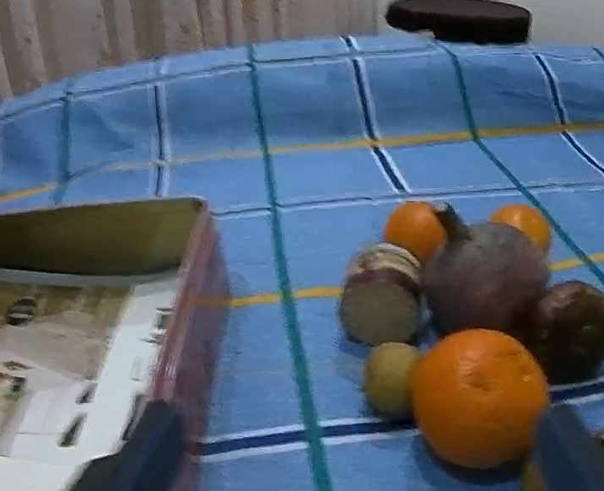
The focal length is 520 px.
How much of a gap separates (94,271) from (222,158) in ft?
0.47

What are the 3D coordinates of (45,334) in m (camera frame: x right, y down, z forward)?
(-0.126, 0.042, 0.229)

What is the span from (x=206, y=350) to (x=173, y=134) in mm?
231

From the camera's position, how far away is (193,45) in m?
1.35

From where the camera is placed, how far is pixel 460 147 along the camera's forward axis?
1.192ft

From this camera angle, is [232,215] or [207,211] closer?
[207,211]

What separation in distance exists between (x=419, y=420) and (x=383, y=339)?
0.181 feet

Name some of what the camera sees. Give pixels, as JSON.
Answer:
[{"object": "small fruit", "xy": [535, 487]}]

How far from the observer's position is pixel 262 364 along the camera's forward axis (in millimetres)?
208

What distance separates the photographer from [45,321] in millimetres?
237

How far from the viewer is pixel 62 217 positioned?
24.0 cm

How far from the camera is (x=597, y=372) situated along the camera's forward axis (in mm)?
183

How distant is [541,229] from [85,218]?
0.22m

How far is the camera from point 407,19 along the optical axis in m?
1.94

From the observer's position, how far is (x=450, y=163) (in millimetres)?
343

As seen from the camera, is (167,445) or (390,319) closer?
(167,445)

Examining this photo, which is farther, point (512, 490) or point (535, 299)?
point (535, 299)

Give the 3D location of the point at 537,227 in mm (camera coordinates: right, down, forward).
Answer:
(111, -9, 227)
